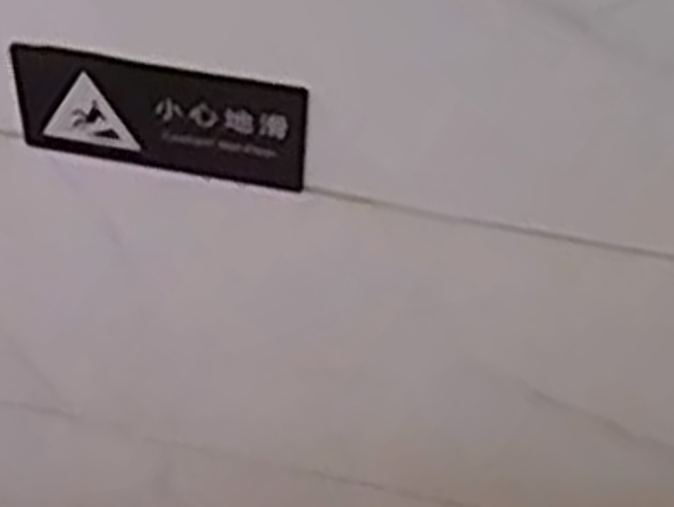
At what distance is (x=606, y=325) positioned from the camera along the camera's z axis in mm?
811

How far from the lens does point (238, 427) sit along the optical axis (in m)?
0.940

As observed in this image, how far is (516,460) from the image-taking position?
0.903m

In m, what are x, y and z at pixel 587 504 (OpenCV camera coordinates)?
(0.179, 0.179, 0.919)

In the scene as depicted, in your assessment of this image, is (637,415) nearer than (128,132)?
No

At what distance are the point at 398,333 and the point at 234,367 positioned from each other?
12.8cm

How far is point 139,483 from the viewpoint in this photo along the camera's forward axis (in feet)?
3.352

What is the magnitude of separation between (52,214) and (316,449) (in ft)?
0.861

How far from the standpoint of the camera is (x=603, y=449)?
876 millimetres

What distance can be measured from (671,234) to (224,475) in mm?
409

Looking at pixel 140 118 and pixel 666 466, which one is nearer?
pixel 140 118

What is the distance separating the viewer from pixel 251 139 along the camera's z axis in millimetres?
747

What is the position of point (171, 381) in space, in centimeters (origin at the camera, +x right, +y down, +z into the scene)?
(-12.2, 9.4, 93.1)

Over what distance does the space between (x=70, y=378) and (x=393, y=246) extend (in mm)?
309

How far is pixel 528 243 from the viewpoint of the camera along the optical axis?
785 mm

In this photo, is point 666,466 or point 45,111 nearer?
point 45,111

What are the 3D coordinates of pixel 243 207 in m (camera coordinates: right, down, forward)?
(-0.059, -0.029, 0.798)

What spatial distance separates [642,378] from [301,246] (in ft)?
0.764

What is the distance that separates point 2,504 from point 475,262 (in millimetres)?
532

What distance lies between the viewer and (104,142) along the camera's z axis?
30.47 inches

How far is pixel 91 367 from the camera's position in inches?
37.56
